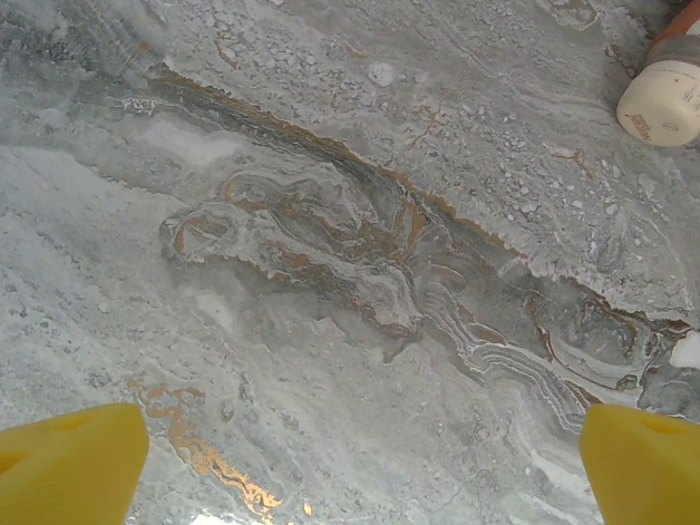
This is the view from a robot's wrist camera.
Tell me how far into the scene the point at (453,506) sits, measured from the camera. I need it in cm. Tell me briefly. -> It's roughly 16.8 cm from the lens.
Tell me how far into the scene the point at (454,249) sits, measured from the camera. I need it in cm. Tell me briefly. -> It's roughly 17.7 cm from the lens.
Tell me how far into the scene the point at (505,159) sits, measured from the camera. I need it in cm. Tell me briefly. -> It's roughly 18.2 cm from the lens.
